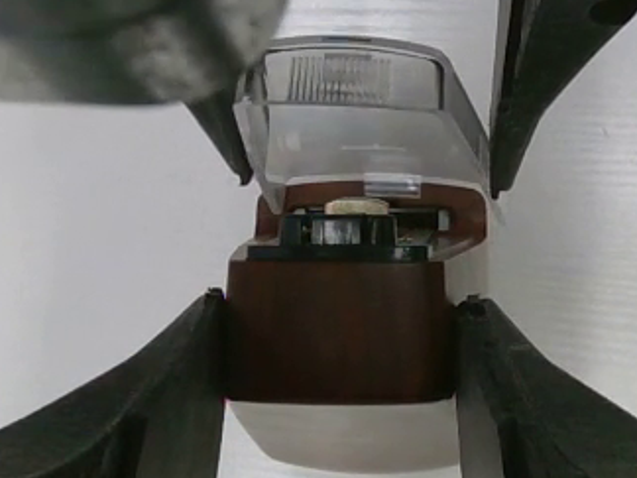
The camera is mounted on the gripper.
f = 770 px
From where this photo was taken, how far away is point <533, 463>? In millimeters, please. No need to be exact. Tell me briefly. I'd say 77 mm.
Checking: how far is point <533, 463> from point <313, 32>? In millimeters, please. No need to be exact. Tell me briefly. I'd say 291 mm.
Depth reading at point <313, 32>? In millimeters, please. No need to be exact. Tell me briefly. Point <313, 32> sits about 343 mm away.
Where along the depth axis is point <162, 237>, counting from the camera? In millimeters, please. No need to be exact. Tell me briefly. 341 mm or so.
Compute the depth of point <525, 122> in camera coordinates. In millimeters, please. No need to be exact. Tell me briefly. That's 156 mm.
How far from point <4, 284> is point <162, 237>? In millimeters, please. No need to be exact. Tell me briefly. They're about 72 mm apart.
